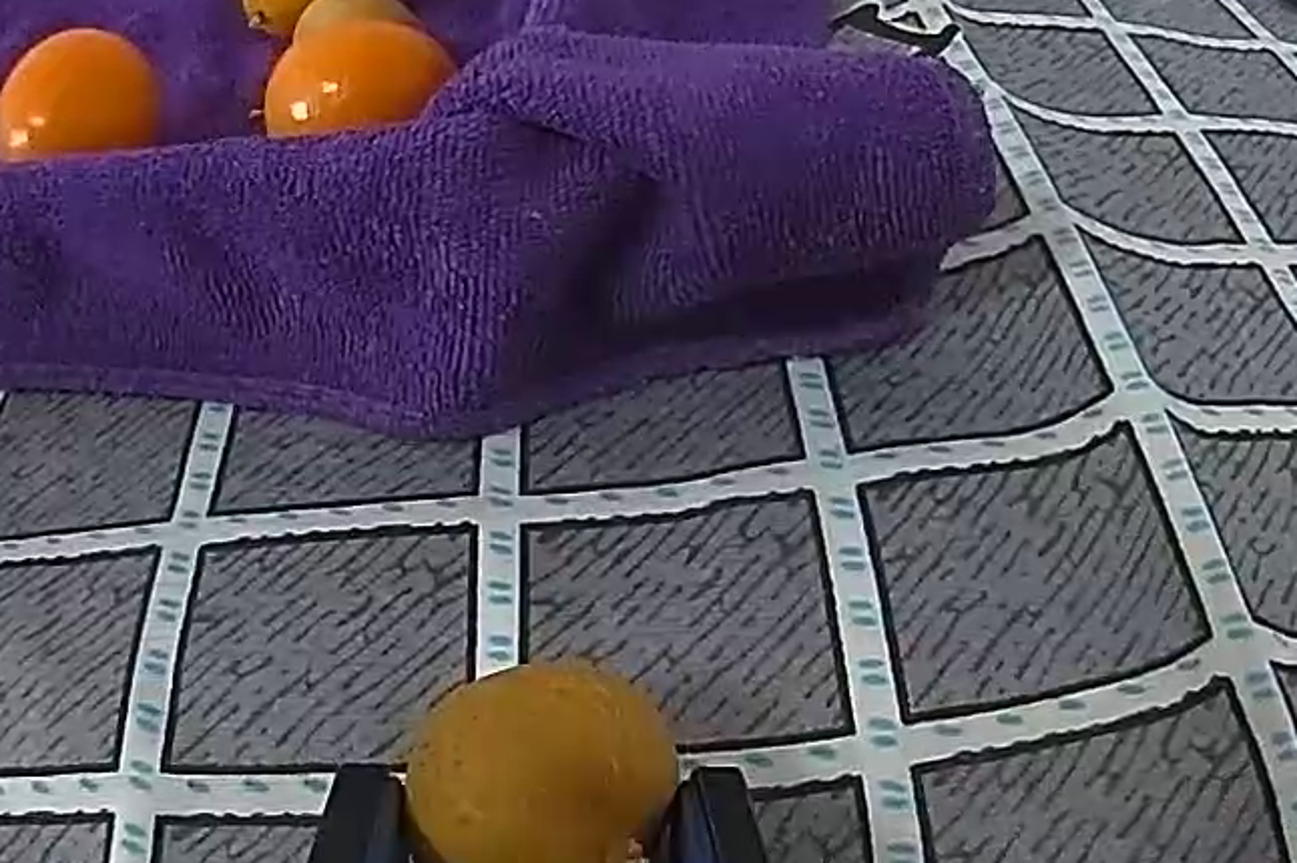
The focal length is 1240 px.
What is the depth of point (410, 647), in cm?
14.7
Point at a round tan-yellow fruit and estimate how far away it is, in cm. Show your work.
Location: (541, 775)
Edge pixels: (406, 798), (669, 798)
Size in pixels = 669 - 406 = 263 px
True size ≈ 2.4 cm
Distance = focal length · true size / size in pixels = 1240 · 2.4 / 263 = 11.3 cm
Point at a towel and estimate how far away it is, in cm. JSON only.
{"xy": [653, 169], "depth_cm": 14.8}
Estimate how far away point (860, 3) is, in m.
0.233
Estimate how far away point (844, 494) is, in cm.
15.2
